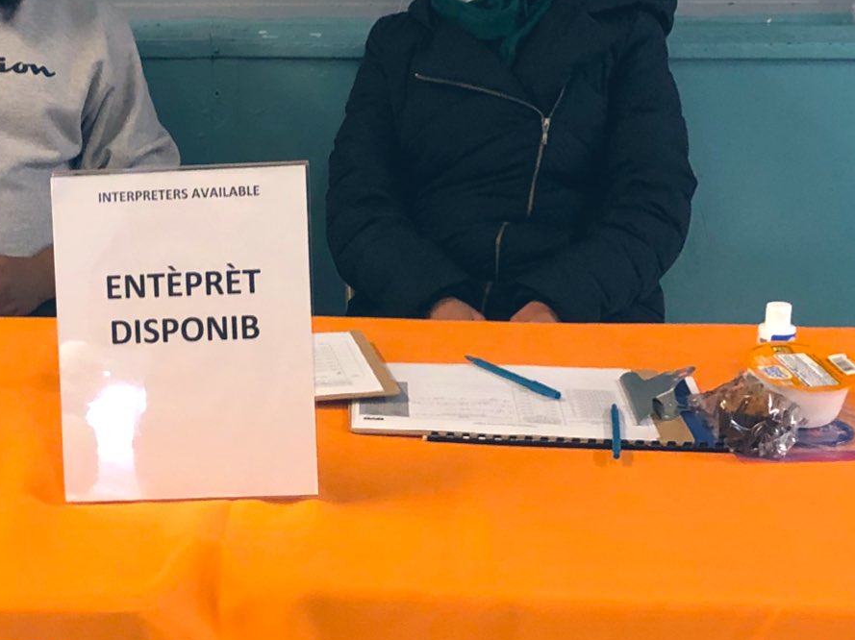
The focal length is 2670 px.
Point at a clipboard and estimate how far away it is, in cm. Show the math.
Position in the image: (532, 411)
Opposite edges: (355, 404), (714, 431)
Apparent size = √((714 − 355)² + (431 − 404)²) = 360 px
Real size ≈ 30.5 cm
Distance from the camera = focal length × real size / apparent size = 2670 × 30.5 / 360 = 226.2 cm
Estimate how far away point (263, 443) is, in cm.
210.2
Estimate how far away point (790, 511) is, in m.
2.091
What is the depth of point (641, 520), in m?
2.075
